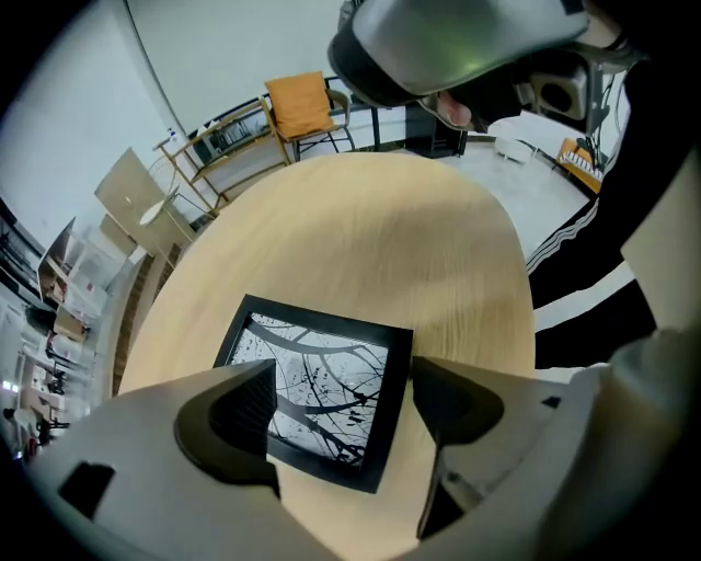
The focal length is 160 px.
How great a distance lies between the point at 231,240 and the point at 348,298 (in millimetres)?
215

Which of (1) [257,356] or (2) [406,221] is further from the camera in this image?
(2) [406,221]

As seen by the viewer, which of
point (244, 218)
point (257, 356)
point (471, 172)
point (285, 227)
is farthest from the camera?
point (471, 172)

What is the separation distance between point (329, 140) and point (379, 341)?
1.285m

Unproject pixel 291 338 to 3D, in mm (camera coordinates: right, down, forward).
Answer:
(-46, 47, 125)

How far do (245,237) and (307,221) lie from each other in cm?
9.9

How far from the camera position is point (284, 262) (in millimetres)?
178

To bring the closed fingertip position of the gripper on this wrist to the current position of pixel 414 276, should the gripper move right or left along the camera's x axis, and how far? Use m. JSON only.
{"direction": "right", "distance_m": 0.050}

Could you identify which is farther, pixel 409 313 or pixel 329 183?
pixel 329 183

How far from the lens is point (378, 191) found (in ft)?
0.728

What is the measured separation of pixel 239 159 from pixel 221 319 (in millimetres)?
1497

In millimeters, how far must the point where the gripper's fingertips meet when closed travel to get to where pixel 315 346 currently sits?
35

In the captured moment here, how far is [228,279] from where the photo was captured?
0.594 feet

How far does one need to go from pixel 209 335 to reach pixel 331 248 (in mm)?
166

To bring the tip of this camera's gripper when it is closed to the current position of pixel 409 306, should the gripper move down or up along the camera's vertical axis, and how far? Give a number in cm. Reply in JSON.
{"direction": "up", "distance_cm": 3.2}

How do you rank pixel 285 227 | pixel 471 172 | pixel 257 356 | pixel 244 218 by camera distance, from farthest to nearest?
pixel 471 172
pixel 244 218
pixel 285 227
pixel 257 356

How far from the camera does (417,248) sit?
159mm

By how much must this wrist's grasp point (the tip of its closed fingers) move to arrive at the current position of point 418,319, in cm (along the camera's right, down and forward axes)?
(4.6, -2.2, 1.3)

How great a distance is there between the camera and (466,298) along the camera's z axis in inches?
4.90

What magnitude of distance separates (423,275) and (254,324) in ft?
0.517

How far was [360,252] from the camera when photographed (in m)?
0.167

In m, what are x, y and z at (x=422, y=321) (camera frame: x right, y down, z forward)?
(0.057, 0.033, 0.122)

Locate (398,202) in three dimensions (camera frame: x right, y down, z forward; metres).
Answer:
(0.064, -0.102, 0.202)

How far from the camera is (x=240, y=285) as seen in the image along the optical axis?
0.173m

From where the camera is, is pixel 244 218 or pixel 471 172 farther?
pixel 471 172

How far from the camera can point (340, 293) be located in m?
0.147

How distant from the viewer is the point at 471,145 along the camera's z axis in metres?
1.407
